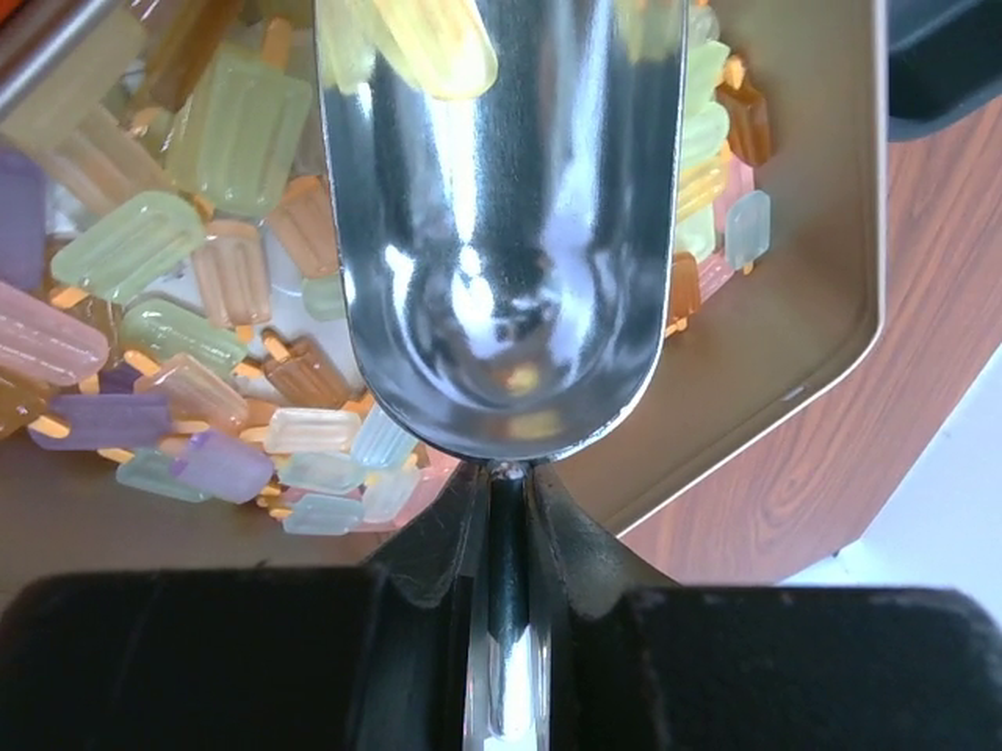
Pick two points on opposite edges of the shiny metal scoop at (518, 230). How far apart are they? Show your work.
Actual span: about 6.0 cm
Edges: (338, 230), (670, 230)
Span in the image = 670 - 338 = 332 px
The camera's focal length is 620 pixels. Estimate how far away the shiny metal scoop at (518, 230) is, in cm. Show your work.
Distance = focal length * actual span / span in the image = 620 * 6.0 / 332 = 11.2 cm
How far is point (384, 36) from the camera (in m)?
0.098
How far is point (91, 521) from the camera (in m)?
0.139
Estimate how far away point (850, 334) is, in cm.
18.1
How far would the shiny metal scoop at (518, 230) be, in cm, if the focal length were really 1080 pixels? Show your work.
Distance = focal length * actual span / span in the image = 1080 * 6.0 / 332 = 19.5 cm
